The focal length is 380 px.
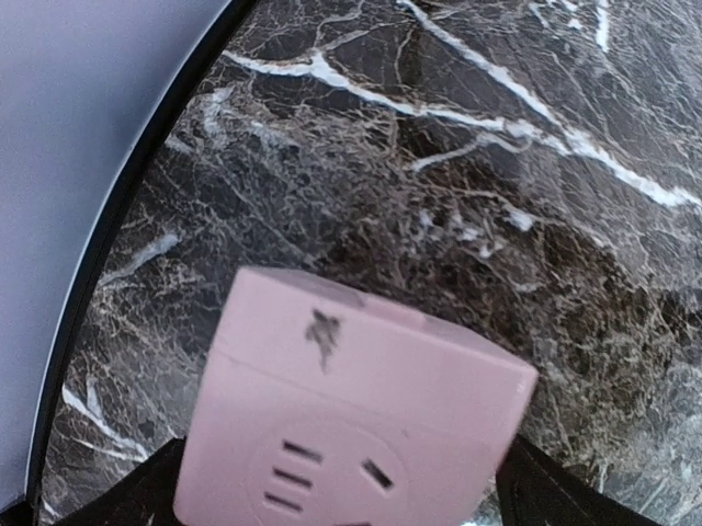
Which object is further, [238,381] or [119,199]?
[119,199]

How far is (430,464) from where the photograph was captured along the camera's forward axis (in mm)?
59

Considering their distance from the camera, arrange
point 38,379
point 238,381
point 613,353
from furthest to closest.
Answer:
1. point 38,379
2. point 613,353
3. point 238,381

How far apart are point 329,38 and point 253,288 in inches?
4.27

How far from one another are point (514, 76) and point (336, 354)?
0.121 m

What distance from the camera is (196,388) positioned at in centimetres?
12.5

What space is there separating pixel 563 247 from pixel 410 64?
8.4 cm

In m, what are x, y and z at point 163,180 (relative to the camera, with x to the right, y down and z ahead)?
(-0.067, -0.031, 0.128)

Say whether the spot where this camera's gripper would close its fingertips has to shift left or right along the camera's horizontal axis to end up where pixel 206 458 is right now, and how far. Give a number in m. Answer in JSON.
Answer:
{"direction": "left", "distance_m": 0.029}

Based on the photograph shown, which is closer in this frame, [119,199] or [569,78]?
[569,78]

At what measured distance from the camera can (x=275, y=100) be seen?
12.5 centimetres

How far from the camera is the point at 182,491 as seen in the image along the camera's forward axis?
0.064 m

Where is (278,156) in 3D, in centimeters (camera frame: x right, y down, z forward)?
(-2.2, -3.7, 12.5)

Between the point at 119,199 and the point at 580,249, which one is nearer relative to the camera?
the point at 580,249

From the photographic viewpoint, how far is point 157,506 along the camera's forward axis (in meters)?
0.067

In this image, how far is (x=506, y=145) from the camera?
11.7 cm

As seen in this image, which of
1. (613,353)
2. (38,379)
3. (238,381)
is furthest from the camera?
(38,379)

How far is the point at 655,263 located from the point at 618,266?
0.020 m

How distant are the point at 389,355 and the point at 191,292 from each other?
90 millimetres

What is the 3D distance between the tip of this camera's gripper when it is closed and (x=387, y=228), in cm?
7.2

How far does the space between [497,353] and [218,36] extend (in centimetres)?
15.3

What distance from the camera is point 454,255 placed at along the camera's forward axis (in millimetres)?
118

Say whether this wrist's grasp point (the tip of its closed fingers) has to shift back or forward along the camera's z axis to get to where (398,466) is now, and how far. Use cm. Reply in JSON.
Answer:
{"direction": "back", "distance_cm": 3.3}

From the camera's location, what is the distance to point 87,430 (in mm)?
130

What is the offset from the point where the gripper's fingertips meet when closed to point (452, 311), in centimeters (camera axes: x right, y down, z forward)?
(3.3, -3.9, 2.5)

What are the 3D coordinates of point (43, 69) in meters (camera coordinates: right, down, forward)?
(-0.123, -0.080, 0.107)

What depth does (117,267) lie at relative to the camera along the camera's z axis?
0.425 feet
